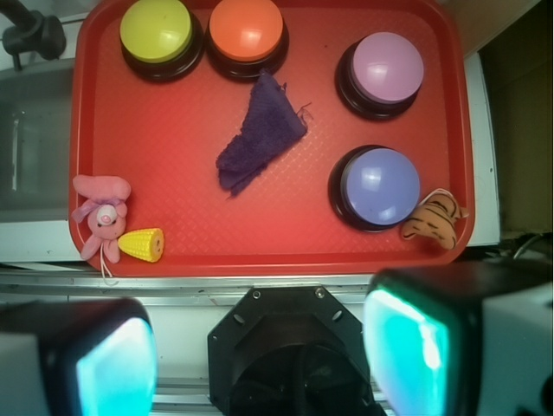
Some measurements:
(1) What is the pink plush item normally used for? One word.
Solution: Playing
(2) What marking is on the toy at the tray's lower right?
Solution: Dark stripes
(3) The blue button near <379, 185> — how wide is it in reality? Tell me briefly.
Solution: The breadth of the blue button near <379, 185> is about 76 mm.
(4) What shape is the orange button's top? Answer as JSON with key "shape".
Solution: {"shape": "round"}
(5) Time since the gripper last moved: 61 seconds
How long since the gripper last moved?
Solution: The gripper last moved 61 seconds ago.
